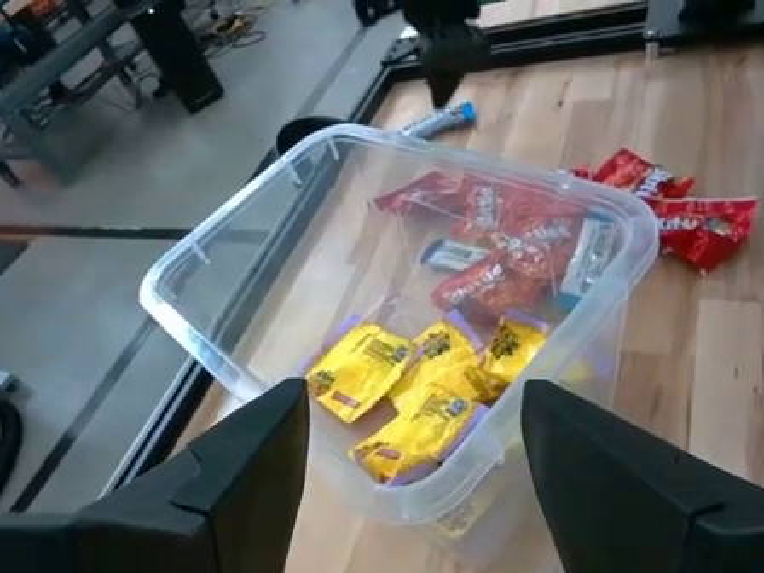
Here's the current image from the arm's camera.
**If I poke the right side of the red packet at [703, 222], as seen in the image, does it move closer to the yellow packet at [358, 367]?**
Yes.

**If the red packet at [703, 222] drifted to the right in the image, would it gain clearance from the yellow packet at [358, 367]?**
Yes.

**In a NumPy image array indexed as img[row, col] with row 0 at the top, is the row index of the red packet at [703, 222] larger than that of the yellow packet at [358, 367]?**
No.

